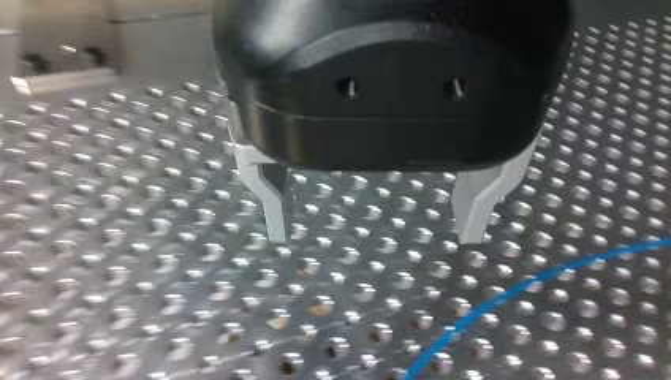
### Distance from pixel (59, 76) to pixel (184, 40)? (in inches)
about 2.9 in

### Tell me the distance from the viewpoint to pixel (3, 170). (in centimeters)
about 23.0 cm

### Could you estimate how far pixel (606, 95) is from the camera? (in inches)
about 12.7 in

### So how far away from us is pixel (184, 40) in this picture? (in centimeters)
about 30.1 cm

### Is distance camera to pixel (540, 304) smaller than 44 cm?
yes

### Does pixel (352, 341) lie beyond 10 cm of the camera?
yes

